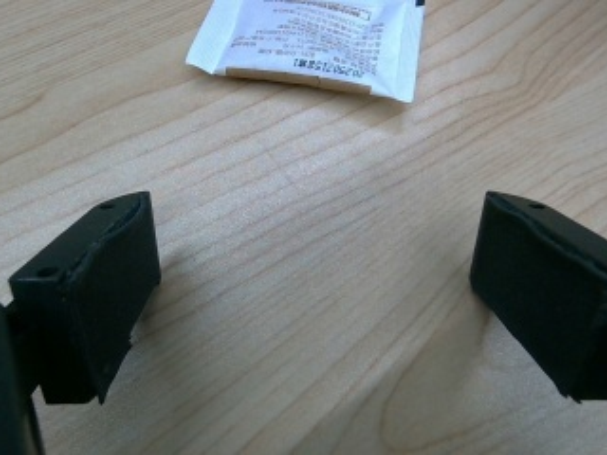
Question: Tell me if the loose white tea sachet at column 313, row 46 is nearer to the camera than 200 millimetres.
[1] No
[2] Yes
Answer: [2]

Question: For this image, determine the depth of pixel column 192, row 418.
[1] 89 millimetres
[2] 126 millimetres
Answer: [1]

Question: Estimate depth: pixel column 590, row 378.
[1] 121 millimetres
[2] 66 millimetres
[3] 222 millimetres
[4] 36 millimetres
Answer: [2]

